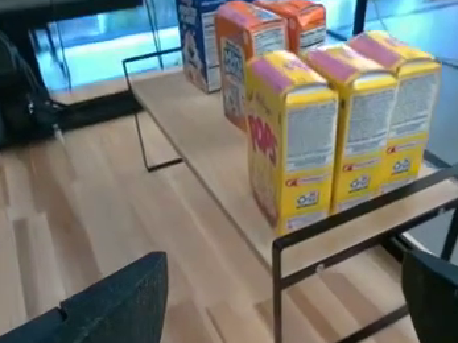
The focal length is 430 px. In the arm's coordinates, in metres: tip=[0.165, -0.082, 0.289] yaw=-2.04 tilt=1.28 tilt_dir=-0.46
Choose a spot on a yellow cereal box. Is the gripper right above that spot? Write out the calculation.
Yellow cereal box: at (404, 60)
Where the gripper would land: below the image
Error right in the image ≈ 0.095 m
Error up in the image ≈ 0.219 m
Image right, in the arm's axes = (cos(yaw), sin(yaw)) = (cos(-2.04), sin(-2.04)) = (-0.452, -0.892)
Image up, in the arm's axes = (-sin(yaw), cos(yaw)) = (0.892, -0.452)
Move = error right × image right + error up × image up = 0.095 × (-0.452, -0.892) + 0.219 × (0.892, -0.452) = (0.152, -0.184) m
New position = tip + move = (0.165, -0.082) + (0.152, -0.184) = (0.317, -0.266) m
Distance to move = √(0.152² + (-0.184)²) = 0.239 m
Lined up (within 0.02 m)? 0.239 ≥ 0.02, so no
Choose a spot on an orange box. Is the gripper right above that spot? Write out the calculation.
Orange box: at (248, 27)
Where the gripper would land: below the image
Error right in the image ≈ -0.014 m
Error up in the image ≈ 0.326 m
Image right, in the arm's axes = (cos(yaw), sin(yaw)) = (cos(-2.04), sin(-2.04)) = (-0.452, -0.892)
Image up, in the arm's axes = (-sin(yaw), cos(yaw)) = (0.892, -0.452)
Move = error right × image right + error up × image up = -0.014 × (-0.452, -0.892) + 0.326 × (0.892, -0.452) = (0.297, -0.135) m
New position = tip + move = (0.165, -0.082) + (0.297, -0.135) = (0.462, -0.217) m
Distance to move = √(0.297² + (-0.135)²) = 0.326 m
Lined up (within 0.02 m)? 0.326 ≥ 0.02, so no
